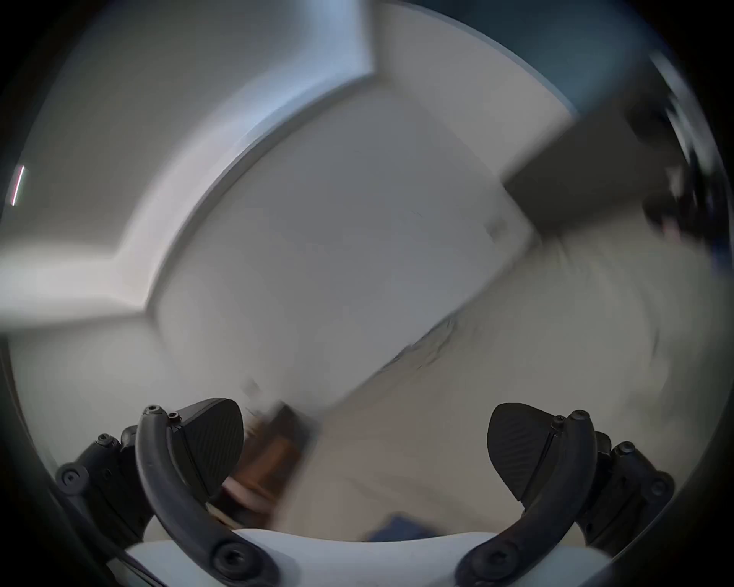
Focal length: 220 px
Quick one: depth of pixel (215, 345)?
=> 155.5 cm from the camera.
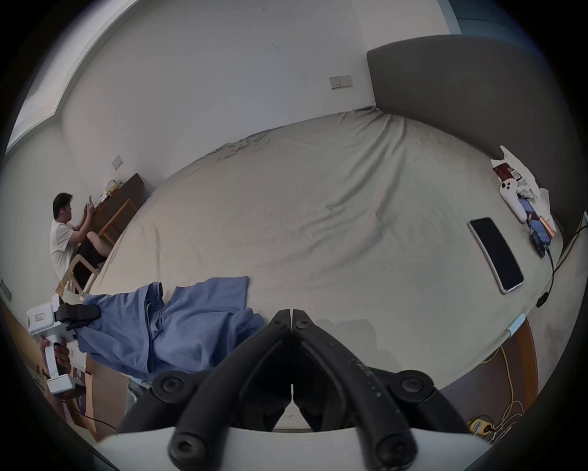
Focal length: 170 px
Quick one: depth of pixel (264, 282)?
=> 27.3 cm from the camera.
